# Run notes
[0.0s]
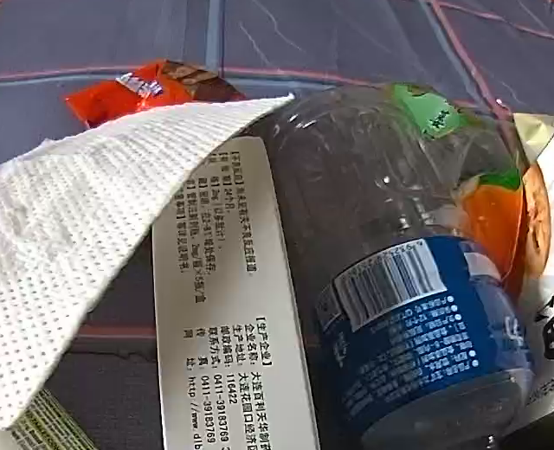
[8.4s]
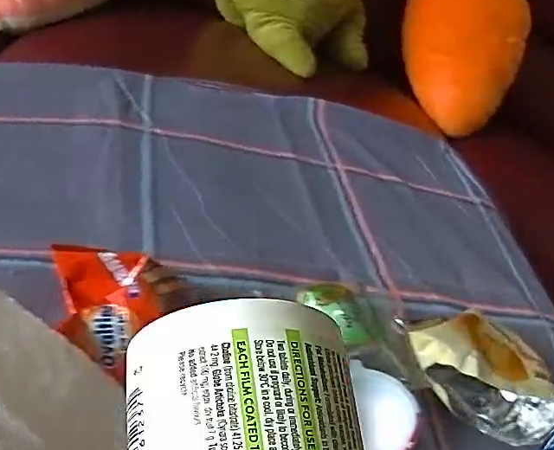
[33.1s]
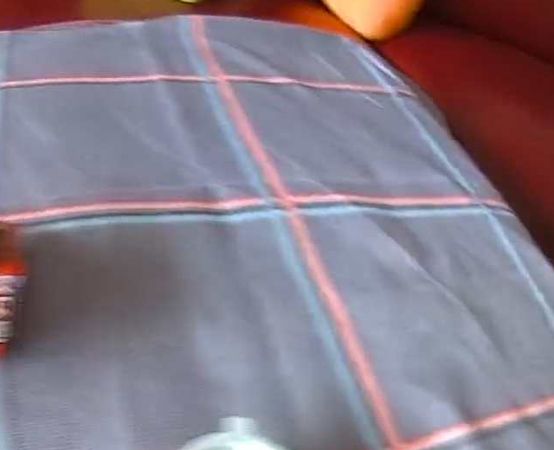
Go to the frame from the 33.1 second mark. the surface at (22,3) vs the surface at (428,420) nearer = the surface at (428,420)
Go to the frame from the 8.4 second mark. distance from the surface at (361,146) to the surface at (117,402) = 38cm
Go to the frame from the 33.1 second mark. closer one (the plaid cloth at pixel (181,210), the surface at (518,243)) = the plaid cloth at pixel (181,210)
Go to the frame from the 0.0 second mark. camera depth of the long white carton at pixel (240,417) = 10cm
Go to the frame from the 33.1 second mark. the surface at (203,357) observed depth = 24cm
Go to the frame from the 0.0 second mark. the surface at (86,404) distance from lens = 17cm
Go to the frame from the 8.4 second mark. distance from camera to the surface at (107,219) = 34cm
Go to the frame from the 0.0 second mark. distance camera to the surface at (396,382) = 13cm
